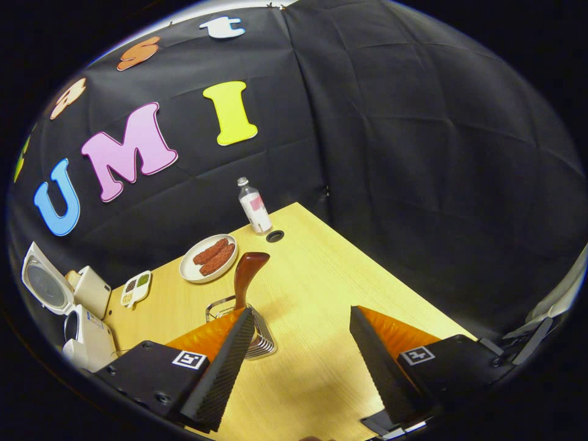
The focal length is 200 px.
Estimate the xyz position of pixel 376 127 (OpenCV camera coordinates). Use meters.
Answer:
(0.299, -0.392, 0.607)

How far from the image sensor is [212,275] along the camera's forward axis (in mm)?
457

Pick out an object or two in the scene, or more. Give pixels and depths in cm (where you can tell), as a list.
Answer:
- wire holder (256, 341)
- spoon (247, 273): 21.2 cm
- worktop (335, 306): 31.5 cm

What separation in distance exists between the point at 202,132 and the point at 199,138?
0.085ft

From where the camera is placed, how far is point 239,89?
60.9 centimetres

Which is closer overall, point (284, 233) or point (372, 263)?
point (372, 263)

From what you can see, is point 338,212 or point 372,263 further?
point 338,212

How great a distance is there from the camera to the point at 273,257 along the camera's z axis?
48.7 centimetres

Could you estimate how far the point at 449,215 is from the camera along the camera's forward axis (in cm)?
51.9

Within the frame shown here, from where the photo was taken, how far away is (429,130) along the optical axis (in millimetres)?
451

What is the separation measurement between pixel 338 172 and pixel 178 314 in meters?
0.871

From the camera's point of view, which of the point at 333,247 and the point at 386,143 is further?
the point at 386,143

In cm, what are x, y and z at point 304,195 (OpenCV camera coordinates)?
(4.8, -13.9, 94.5)

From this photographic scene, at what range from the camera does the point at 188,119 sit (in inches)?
22.30

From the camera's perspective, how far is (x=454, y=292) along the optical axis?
57.2 cm

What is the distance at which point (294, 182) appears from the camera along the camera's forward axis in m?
0.895

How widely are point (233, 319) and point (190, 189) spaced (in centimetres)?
68.4

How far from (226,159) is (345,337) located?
29.10 inches
